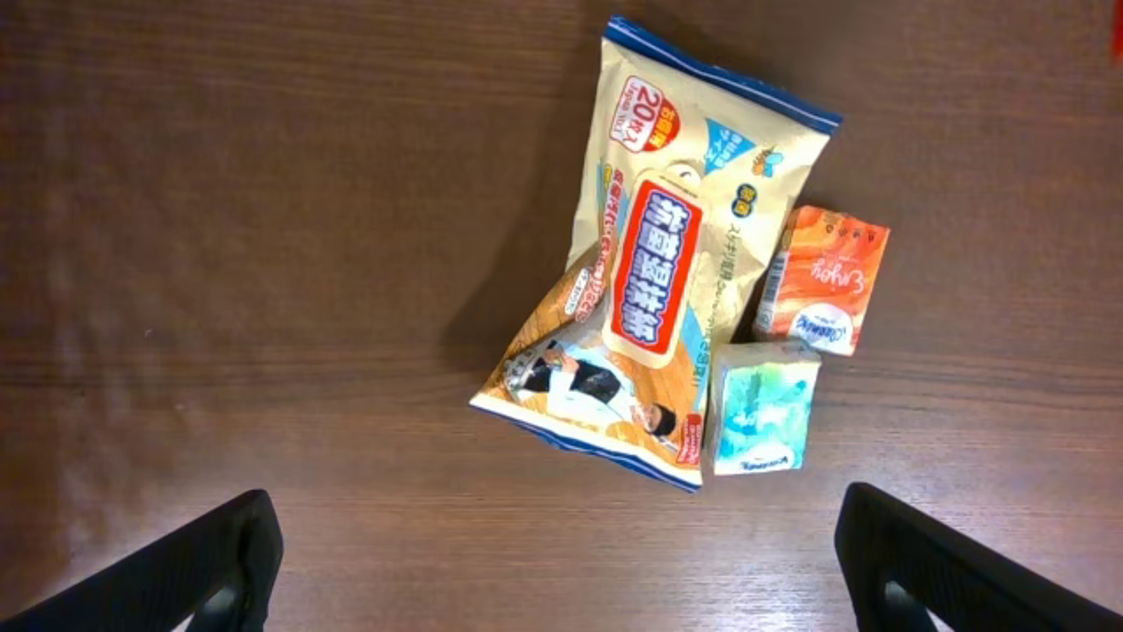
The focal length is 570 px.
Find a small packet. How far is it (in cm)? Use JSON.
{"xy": [832, 246], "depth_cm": 31.3}
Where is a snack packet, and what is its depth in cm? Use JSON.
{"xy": [708, 143], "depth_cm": 30.0}
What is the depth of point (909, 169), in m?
0.340
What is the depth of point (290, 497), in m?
0.330
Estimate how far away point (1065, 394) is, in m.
0.363
